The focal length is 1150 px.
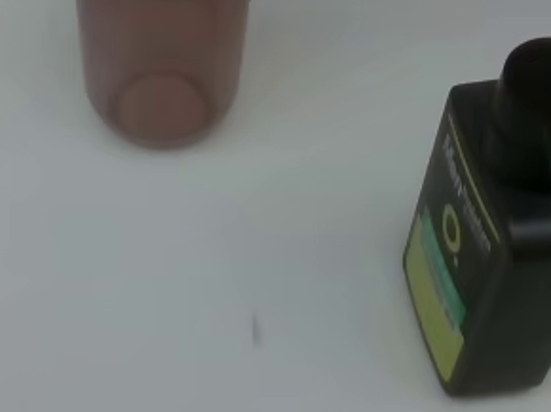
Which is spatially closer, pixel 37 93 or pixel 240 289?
pixel 240 289

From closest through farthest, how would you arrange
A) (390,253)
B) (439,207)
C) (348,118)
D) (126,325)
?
1. (439,207)
2. (126,325)
3. (390,253)
4. (348,118)

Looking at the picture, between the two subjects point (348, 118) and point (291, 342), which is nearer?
point (291, 342)

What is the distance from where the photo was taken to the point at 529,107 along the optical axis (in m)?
0.322

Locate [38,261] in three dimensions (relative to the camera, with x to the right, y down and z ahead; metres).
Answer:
(-0.089, 0.021, 0.433)

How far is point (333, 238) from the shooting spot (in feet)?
1.483

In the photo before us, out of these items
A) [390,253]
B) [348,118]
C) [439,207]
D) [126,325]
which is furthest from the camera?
[348,118]

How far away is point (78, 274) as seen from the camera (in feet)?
1.414

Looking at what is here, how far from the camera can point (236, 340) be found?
0.421 metres

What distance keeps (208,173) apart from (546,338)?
149 millimetres

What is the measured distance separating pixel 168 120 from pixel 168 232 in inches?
1.75

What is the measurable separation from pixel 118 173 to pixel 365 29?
138mm

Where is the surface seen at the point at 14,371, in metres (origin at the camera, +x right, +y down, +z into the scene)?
(-0.092, 0.058, 0.406)

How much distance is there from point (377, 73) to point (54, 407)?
0.675ft

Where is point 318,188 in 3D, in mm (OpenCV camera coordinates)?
(17, -7, 466)

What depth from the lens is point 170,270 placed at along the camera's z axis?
436 millimetres

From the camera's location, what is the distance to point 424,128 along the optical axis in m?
0.490

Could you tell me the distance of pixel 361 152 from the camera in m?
0.479

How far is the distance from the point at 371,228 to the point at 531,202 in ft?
0.401

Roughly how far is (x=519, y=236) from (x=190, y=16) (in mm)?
142

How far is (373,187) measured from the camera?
18.47 inches

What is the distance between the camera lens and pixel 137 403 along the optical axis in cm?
40.3

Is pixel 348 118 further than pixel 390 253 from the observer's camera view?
Yes
